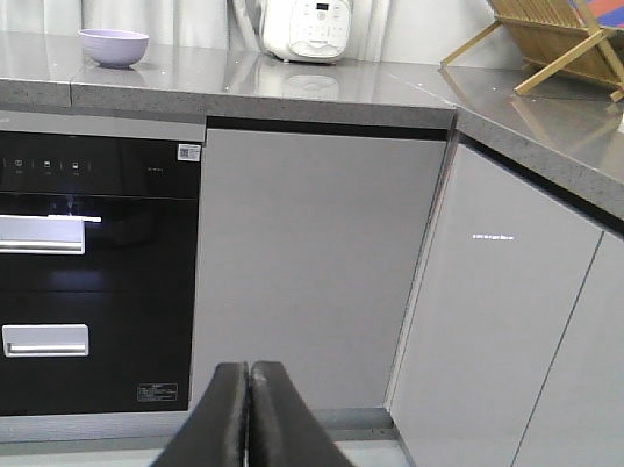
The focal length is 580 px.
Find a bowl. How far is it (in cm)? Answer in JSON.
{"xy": [114, 47], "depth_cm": 108.4}
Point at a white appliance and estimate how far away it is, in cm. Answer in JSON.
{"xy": [302, 29], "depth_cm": 137.8}
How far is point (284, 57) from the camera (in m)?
1.44
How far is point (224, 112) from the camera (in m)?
1.01
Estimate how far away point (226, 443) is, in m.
0.09
